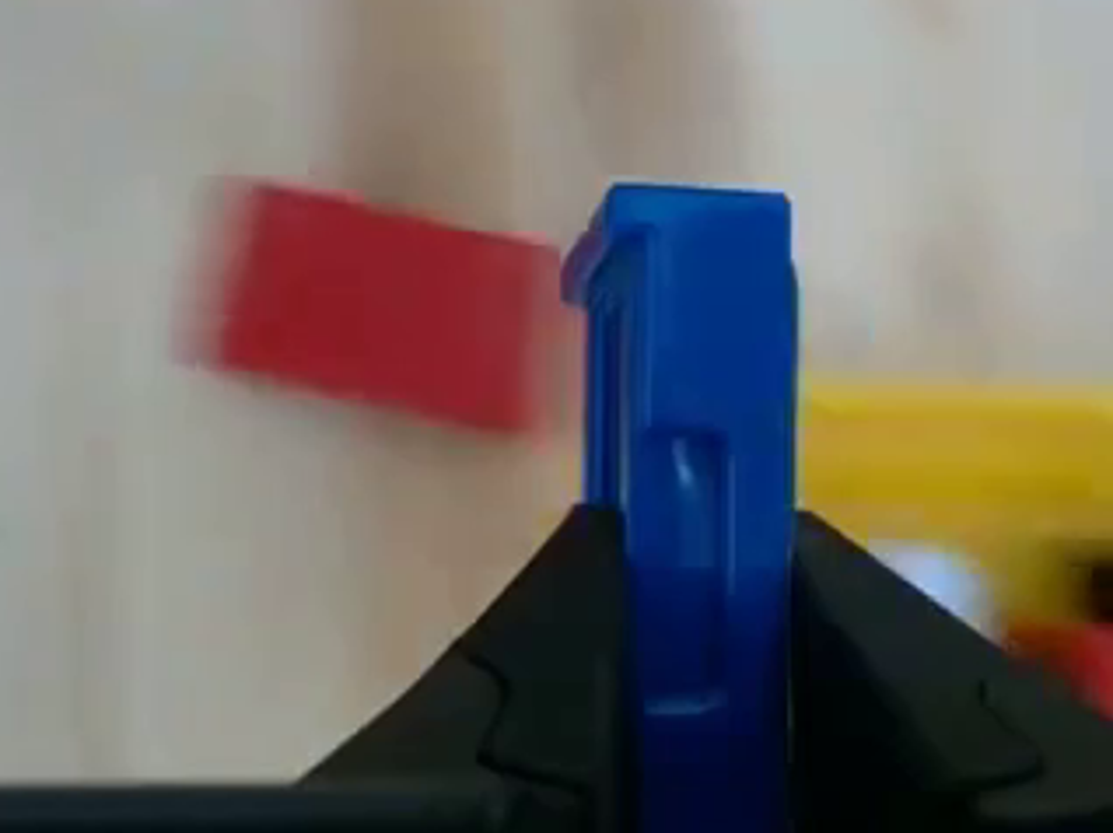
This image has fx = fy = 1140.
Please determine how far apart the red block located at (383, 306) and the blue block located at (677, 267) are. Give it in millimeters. 115
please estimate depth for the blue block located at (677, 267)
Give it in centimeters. 9.4
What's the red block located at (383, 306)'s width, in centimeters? 3.4
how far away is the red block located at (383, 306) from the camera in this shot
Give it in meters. 0.200
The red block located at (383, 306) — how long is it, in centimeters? 5.7
